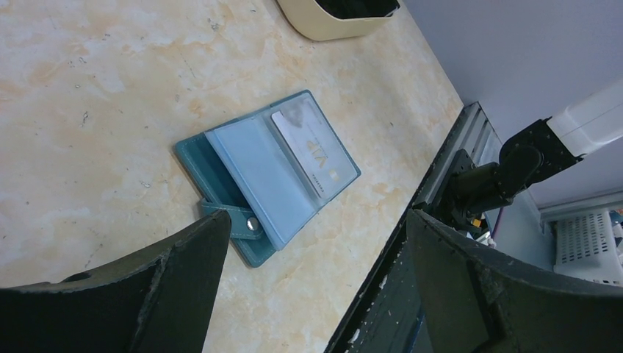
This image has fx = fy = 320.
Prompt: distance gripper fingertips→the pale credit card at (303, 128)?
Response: My estimate: 15 centimeters.

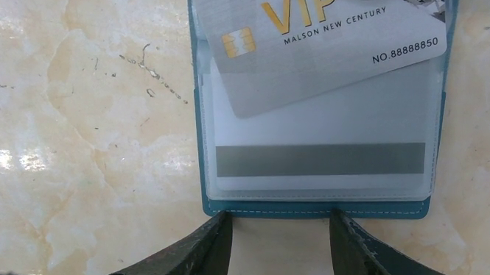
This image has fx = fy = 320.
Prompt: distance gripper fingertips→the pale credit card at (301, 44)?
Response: My estimate: 8 centimeters.

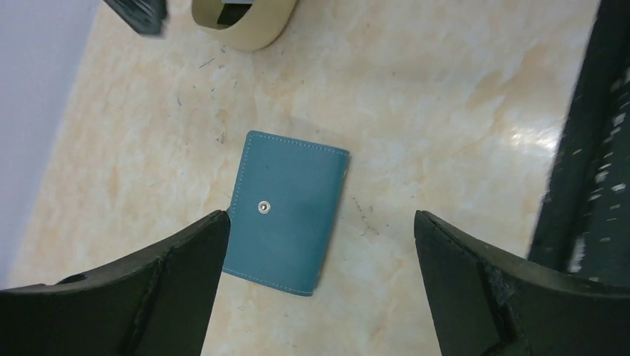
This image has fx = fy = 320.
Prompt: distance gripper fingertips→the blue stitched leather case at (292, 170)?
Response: My estimate: 8 centimeters.

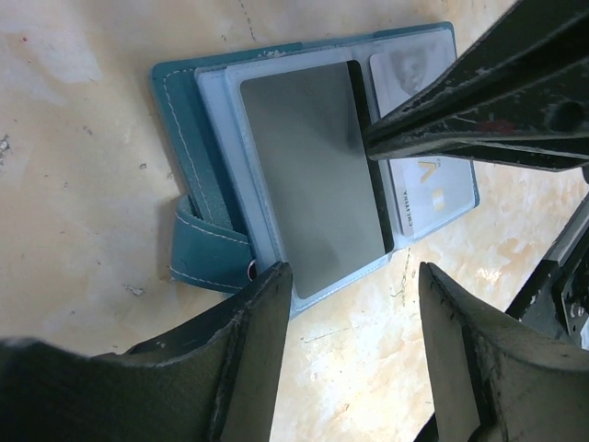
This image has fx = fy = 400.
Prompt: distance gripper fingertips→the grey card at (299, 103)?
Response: My estimate: 7 centimeters.

